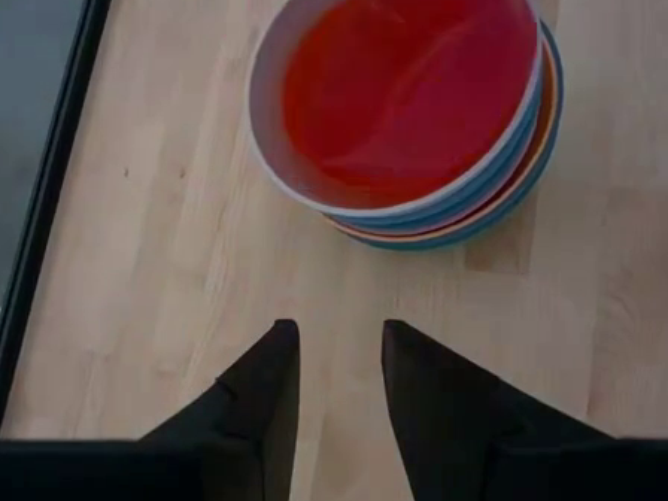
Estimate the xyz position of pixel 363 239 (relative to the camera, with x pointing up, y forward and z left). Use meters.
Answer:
(0.007, 0.303, -0.017)

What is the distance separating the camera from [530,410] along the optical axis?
0.222ft

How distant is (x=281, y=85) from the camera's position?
281 mm

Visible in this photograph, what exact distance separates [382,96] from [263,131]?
7.6 centimetres

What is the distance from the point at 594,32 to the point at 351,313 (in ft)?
0.901

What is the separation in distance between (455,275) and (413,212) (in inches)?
5.41

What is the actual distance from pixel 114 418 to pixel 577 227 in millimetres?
416

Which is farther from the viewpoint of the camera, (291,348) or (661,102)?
(661,102)

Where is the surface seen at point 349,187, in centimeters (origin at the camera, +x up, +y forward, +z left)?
(3.4, 26.6, -0.8)

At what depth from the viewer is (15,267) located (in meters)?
0.489

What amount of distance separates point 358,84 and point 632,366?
0.246 meters

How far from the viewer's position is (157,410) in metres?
0.416

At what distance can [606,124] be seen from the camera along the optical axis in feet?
1.148

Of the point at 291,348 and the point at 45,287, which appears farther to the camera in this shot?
the point at 45,287

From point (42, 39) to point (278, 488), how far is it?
7.145ft

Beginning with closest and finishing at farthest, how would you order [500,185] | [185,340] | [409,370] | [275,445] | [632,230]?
[275,445]
[409,370]
[500,185]
[632,230]
[185,340]

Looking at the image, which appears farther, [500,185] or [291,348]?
[500,185]

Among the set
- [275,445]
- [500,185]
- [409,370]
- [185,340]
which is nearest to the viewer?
[275,445]

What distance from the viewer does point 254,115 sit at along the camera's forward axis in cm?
26.8

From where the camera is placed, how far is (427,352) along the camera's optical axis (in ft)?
0.291

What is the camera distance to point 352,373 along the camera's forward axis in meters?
0.369

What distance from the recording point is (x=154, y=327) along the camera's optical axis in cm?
43.6

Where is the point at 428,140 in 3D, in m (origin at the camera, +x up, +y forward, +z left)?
(0.059, 0.265, -0.050)
